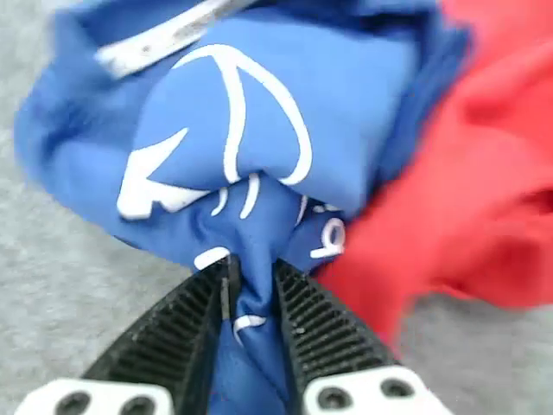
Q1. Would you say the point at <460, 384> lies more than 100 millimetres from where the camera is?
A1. yes

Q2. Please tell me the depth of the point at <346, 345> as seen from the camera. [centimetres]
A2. 9.1 centimetres

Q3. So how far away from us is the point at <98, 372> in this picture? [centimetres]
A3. 8.1 centimetres

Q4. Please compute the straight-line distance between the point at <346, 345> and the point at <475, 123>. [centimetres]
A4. 13.5 centimetres

